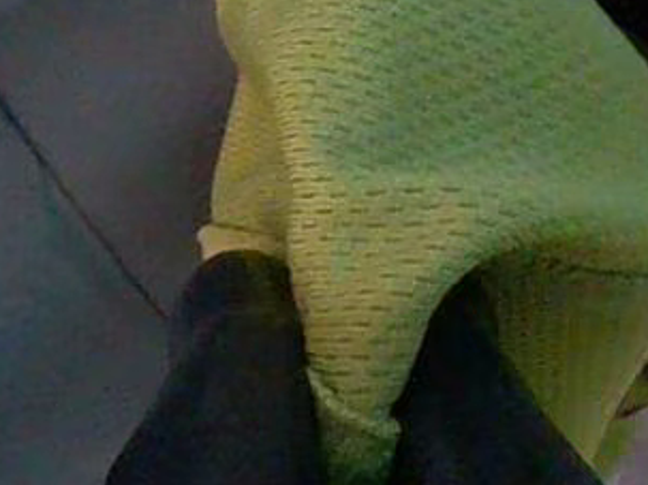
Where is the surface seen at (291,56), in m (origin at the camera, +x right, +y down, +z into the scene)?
(-0.003, -0.015, 0.071)

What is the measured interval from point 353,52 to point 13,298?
0.511m

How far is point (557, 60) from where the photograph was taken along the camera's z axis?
0.257 ft

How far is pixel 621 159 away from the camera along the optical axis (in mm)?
81

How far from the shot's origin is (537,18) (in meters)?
0.078

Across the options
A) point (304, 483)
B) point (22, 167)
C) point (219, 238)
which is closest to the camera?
point (304, 483)

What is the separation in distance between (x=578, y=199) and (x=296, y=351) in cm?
2.8

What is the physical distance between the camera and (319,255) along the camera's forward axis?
0.067 meters

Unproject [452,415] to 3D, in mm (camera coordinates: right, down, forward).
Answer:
(9, 12, 63)

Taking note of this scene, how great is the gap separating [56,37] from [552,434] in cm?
60.1

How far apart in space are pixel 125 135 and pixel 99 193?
4.0cm

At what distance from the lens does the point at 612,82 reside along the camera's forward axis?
0.271ft

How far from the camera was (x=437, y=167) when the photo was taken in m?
0.070

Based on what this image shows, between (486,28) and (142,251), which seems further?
(142,251)

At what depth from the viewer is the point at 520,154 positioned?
0.242 feet

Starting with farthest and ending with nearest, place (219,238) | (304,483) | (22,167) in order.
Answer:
(22,167), (219,238), (304,483)

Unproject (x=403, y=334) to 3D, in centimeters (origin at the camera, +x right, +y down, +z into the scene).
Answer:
(0.6, 0.7, 6.6)

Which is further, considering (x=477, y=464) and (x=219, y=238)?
(x=219, y=238)

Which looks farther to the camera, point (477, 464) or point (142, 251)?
point (142, 251)

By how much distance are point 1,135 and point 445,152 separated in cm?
53.7

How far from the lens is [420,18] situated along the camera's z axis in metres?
0.072

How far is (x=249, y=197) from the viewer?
94mm
